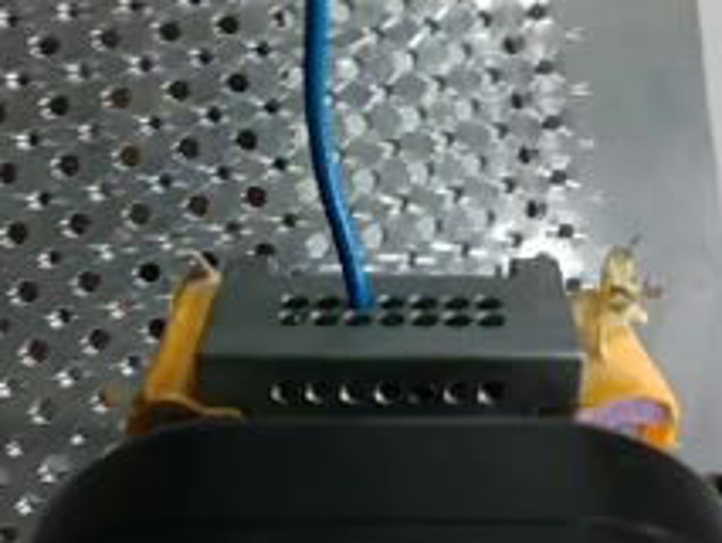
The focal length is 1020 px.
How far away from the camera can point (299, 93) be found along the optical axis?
366 mm

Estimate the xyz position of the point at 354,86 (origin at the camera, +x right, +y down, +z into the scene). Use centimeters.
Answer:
(-0.2, -6.6, 36.6)

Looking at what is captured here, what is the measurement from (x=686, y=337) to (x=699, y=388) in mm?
21

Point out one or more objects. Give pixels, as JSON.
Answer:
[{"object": "dark connector block", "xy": [377, 354]}, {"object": "blue cable", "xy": [320, 55]}]

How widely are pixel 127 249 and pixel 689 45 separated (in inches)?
8.77

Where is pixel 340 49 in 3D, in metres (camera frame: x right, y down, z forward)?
(-0.007, -0.080, 0.366)

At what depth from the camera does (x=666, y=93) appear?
385 millimetres

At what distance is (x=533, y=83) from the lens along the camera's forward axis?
1.232 ft

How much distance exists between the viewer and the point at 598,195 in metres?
0.383

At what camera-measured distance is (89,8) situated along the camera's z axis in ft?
1.170

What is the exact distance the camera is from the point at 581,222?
1.256ft

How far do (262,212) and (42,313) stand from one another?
8.5 cm

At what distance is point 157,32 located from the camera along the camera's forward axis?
36.0 centimetres

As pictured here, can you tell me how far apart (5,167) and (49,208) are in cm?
2.1

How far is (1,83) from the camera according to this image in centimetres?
35.3
